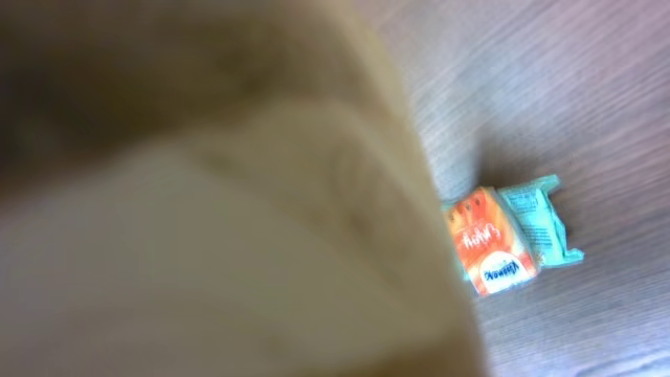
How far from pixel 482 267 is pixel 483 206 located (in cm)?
5.0

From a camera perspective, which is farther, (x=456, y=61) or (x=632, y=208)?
(x=456, y=61)

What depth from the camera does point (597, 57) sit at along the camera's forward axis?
26.4 centimetres

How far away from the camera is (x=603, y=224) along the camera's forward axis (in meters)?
0.270

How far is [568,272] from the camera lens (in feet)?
0.936

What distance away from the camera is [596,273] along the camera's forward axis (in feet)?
0.902

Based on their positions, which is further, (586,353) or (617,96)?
(586,353)

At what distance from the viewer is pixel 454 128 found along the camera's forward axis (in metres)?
0.328

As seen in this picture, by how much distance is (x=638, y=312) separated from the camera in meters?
0.262

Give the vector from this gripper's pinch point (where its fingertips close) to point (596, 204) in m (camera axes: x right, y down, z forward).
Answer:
(0.213, -0.021, 0.176)

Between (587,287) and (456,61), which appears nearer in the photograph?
(587,287)

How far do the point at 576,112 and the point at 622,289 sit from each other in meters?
0.145

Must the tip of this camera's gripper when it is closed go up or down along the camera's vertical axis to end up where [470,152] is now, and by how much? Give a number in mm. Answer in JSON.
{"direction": "up", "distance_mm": 68}

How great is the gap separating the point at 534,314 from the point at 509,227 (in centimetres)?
10.3

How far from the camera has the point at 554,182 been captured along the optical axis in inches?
10.84

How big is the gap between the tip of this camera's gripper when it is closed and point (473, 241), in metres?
0.218

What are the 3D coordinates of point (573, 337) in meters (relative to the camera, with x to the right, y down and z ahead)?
(0.206, 0.128, 0.287)

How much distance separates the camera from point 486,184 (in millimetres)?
316

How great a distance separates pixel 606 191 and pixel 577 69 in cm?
10.0

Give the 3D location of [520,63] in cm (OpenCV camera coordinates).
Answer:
(16.4, -10.8, 29.3)

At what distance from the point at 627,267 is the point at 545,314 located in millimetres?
74

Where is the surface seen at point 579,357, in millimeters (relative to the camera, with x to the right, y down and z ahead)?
(210, 145, 286)

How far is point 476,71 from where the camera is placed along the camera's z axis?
31.4cm

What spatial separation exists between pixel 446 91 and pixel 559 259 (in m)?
0.177
